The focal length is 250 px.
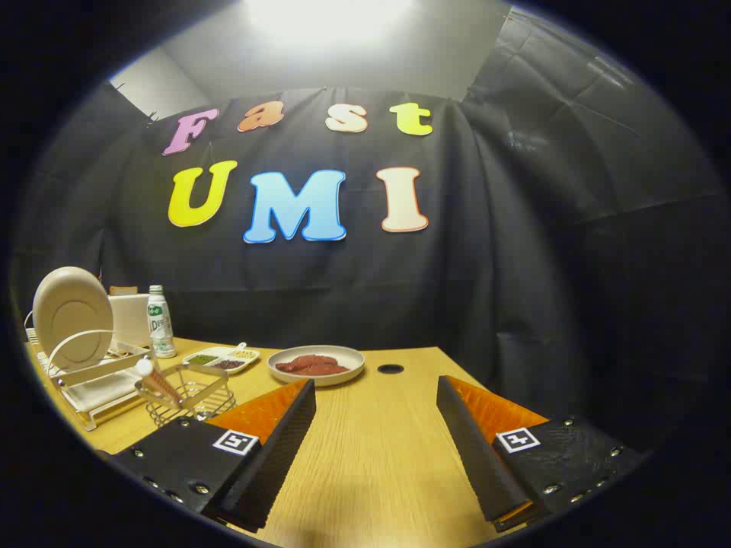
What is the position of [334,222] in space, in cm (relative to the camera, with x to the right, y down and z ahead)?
(-10.4, -19.7, 81.3)

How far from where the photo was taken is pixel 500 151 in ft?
2.421

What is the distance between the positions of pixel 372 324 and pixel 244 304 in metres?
0.415

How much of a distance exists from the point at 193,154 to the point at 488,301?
1.404 meters

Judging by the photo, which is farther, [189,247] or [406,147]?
[406,147]

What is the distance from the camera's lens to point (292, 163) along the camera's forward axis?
0.834 metres

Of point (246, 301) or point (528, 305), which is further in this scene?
point (246, 301)

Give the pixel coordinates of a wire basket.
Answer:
[190,396]

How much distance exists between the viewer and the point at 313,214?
81.2 cm

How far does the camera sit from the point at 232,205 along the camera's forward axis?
780 mm

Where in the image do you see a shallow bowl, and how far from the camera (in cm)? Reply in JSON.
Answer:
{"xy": [316, 365], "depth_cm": 43.5}

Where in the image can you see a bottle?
[160,323]

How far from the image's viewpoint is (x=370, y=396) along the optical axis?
0.343 meters

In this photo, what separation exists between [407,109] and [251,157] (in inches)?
28.69

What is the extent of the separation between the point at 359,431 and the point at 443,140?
1121 millimetres

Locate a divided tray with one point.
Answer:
(221, 359)

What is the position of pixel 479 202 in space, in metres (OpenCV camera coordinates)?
(0.416, -0.307, 0.822)

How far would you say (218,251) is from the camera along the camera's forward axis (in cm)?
74.5

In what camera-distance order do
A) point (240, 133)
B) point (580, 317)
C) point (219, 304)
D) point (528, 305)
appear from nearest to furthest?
point (580, 317)
point (528, 305)
point (219, 304)
point (240, 133)

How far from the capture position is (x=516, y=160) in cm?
67.6

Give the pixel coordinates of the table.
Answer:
[373,472]

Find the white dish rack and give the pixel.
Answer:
(95, 380)

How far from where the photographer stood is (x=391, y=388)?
1.203ft
